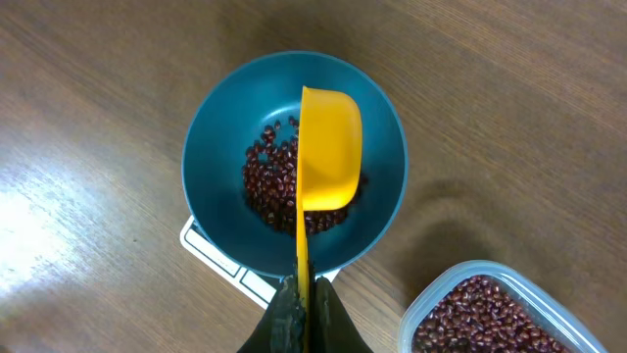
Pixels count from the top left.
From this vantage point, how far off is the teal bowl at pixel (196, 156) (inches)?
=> 10.0 in from the camera.
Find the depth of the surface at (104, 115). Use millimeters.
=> Its depth is about 369 mm.
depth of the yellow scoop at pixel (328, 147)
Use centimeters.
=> I'd say 12.9 cm.
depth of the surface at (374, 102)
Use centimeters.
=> 24.4 cm.
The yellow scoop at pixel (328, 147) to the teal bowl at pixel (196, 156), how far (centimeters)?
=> They're about 16.0 cm apart.
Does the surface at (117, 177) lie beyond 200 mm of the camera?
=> Yes.
